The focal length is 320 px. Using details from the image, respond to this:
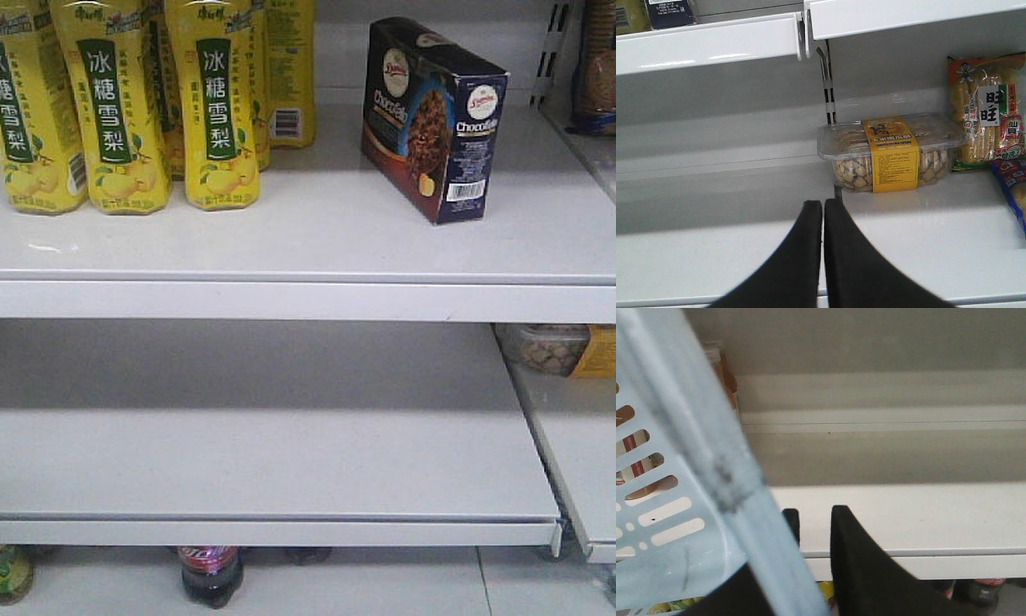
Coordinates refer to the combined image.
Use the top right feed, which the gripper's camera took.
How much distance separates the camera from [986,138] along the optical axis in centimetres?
54.6

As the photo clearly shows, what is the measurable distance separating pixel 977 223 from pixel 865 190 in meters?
0.17

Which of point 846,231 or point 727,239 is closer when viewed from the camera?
point 846,231

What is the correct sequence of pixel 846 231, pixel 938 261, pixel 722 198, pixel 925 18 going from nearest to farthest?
pixel 846 231 < pixel 925 18 < pixel 938 261 < pixel 722 198

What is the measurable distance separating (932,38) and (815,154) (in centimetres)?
31.9

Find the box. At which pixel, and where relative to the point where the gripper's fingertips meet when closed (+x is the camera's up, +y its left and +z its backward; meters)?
(671, 12), offset (0.162, 0.150, -0.201)

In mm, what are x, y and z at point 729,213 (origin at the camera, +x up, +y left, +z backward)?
(-120, 156, -548)

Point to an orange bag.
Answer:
(988, 110)

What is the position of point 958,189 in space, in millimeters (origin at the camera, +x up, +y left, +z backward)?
(-74, -222, -512)

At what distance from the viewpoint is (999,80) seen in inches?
21.22

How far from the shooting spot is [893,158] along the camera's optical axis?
489 mm

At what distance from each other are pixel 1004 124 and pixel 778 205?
411mm

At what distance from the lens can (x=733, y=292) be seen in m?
0.06

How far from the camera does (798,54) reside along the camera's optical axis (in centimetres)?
24.4

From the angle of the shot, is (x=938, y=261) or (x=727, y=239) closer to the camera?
(x=938, y=261)

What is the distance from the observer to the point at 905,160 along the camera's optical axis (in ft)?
1.61

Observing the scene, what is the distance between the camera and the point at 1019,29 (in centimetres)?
56.2

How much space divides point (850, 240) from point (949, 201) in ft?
1.46

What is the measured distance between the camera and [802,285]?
0.214 ft

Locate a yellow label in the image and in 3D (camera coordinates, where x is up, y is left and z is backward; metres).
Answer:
(892,154), at (-0.016, -0.111, -0.486)
